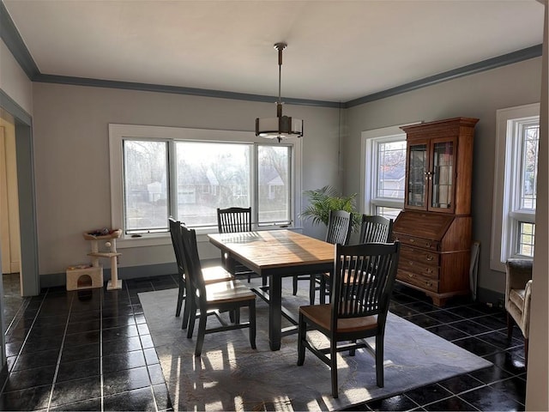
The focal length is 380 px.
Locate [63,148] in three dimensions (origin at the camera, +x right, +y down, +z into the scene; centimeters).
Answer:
(-259, -70, 468)

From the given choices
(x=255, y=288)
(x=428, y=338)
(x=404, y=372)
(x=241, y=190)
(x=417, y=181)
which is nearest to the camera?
(x=404, y=372)

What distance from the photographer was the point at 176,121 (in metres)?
5.19

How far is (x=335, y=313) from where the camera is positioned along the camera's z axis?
7.70 feet

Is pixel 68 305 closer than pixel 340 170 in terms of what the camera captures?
Yes

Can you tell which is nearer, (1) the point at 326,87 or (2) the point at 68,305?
(2) the point at 68,305

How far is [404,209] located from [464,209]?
0.76m

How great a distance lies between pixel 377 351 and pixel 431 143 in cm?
271

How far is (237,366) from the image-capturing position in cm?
275

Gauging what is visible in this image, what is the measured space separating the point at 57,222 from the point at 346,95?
4.30 m

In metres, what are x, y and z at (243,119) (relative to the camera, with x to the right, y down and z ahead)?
(-0.46, -1.26, 5.58)

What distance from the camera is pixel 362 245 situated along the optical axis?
2270 mm

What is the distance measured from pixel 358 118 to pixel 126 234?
151 inches

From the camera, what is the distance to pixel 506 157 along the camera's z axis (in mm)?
3879

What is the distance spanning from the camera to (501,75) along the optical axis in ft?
12.8

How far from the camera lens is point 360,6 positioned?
8.84 ft

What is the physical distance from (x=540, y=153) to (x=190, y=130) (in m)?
4.34

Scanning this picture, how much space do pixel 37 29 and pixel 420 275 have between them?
4.37 metres

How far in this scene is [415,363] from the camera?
2.81 m

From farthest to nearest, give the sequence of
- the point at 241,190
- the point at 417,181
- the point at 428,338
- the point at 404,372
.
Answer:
1. the point at 241,190
2. the point at 417,181
3. the point at 428,338
4. the point at 404,372

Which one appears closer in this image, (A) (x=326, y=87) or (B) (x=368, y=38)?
(B) (x=368, y=38)

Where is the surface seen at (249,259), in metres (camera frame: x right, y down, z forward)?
(-0.20, 0.42, 2.99)

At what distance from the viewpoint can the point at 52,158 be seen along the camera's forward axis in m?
4.62
